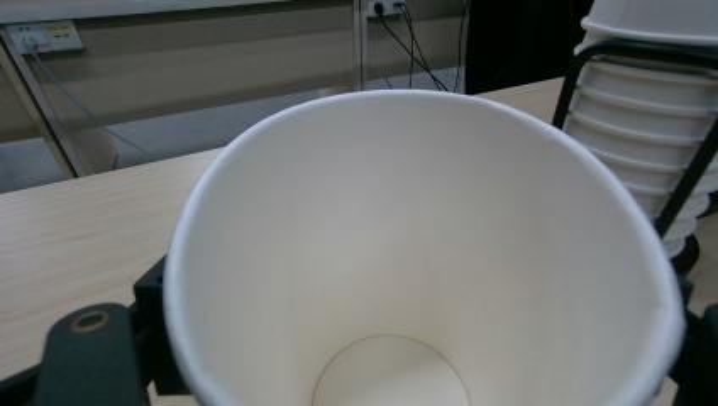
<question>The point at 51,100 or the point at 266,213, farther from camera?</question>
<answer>When the point at 51,100 and the point at 266,213 are compared by camera distance, the farther is the point at 51,100.</answer>
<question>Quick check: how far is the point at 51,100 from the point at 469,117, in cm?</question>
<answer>The point at 51,100 and the point at 469,117 sit about 157.1 cm from each other.</answer>
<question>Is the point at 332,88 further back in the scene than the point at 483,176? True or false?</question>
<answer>True</answer>
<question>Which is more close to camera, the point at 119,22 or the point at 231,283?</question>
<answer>Weighing the point at 119,22 against the point at 231,283 for camera distance, the nearer is the point at 231,283.</answer>
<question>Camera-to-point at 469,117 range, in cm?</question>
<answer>Seen from the camera, the point at 469,117 lies at a depth of 9.7 cm.</answer>
